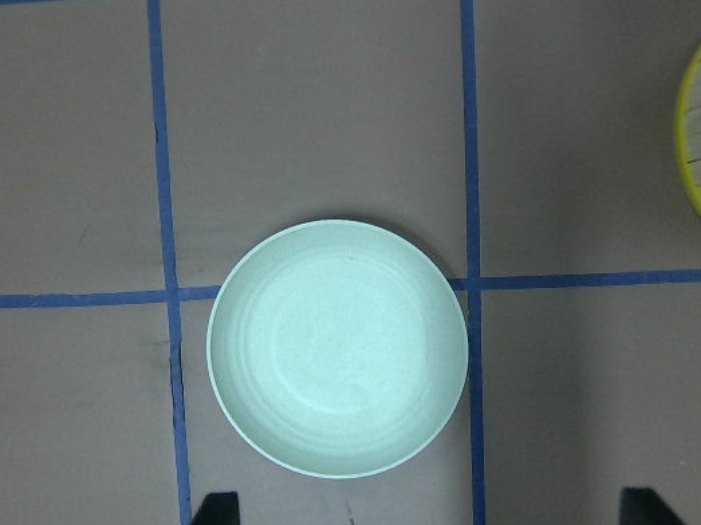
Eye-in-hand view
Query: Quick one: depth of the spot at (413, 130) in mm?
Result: It's 482 mm away.
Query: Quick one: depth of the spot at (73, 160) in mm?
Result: It's 510 mm away.
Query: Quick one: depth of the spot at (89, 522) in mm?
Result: It's 528 mm away.
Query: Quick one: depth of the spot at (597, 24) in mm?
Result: It's 463 mm away.
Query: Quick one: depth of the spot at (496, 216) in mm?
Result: It's 479 mm away.
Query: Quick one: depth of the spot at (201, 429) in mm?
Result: It's 512 mm away.
